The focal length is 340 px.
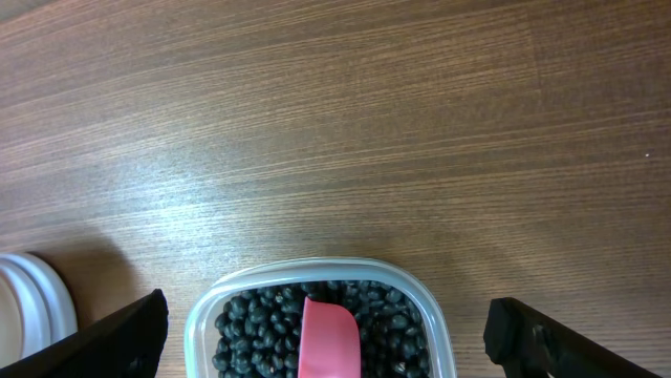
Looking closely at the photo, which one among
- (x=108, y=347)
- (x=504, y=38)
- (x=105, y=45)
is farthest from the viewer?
(x=105, y=45)

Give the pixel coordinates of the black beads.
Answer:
(252, 320)

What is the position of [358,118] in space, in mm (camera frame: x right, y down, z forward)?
(20, -55, 265)

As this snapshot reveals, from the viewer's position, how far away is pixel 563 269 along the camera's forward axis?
0.744 feet

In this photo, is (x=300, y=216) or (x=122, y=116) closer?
(x=300, y=216)

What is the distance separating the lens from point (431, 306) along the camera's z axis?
0.589 ft

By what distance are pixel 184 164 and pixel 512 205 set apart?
10.60 inches

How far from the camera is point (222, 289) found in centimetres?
20.8

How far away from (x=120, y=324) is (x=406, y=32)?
0.258 m

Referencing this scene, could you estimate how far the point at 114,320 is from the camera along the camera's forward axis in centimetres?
7.4

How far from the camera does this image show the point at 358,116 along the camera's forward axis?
0.265 m

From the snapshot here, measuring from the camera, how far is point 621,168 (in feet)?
0.722

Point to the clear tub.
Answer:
[315, 266]

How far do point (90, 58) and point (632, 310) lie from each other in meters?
0.495

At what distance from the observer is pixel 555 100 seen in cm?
23.1

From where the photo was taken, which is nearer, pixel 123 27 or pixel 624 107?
pixel 624 107

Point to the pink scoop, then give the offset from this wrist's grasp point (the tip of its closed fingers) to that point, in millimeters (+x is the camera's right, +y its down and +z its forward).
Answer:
(327, 336), offset (-2, 48, 96)

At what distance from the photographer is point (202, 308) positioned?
21.1cm

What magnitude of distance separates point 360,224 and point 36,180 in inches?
13.41

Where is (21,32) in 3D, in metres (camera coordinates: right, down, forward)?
(-0.330, -0.166, 0.359)
